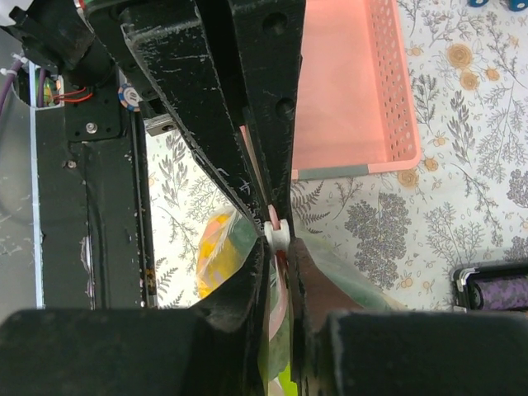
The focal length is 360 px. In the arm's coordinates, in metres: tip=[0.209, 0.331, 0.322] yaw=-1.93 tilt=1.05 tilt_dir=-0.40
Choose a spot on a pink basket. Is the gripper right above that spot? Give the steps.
Pink basket: pixel (349, 82)
Where the gripper would land: (268, 257)
Gap right in the image: about 0.114 m
Gap up in the image: about 0.245 m
Image right, in the arm's axes = (cos(yaw), sin(yaw)) = (cos(-1.93), sin(-1.93)) = (-0.352, -0.936)
Image up, in the arm's axes = (-sin(yaw), cos(yaw)) = (0.936, -0.352)
Move = gap right * image right + gap up * image up = 0.114 * (-0.352, -0.936) + 0.245 * (0.936, -0.352) = (0.189, -0.193) m
New position = tip + move = (0.209, 0.331) + (0.189, -0.193) = (0.398, 0.138) m
Length of the move = sqrt(0.189^2 + (-0.193)^2) = 0.270 m
Lined up (within 0.02 m)? 0.270 >= 0.02, so no
